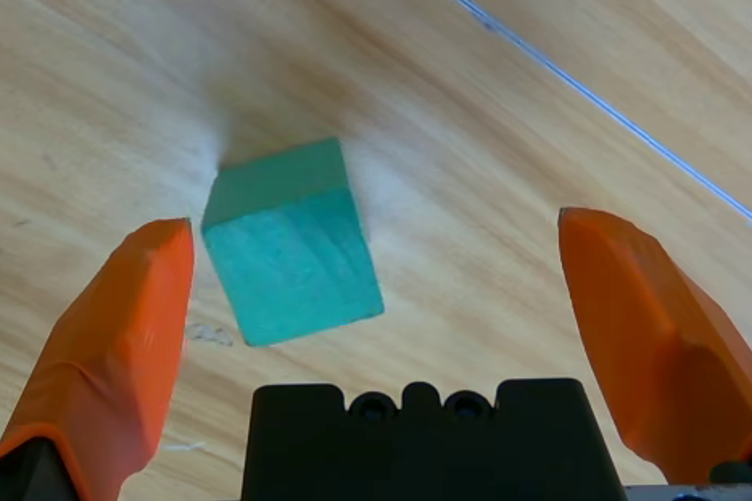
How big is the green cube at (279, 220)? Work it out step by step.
Physical size ≈ 5.5 cm
Opposite edges: (262, 157), (310, 332)
Apparent size = √((310 - 262)² + (332 - 157)²) = 181 px
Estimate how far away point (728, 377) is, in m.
0.085
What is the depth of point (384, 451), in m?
0.065
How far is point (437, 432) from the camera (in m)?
0.066
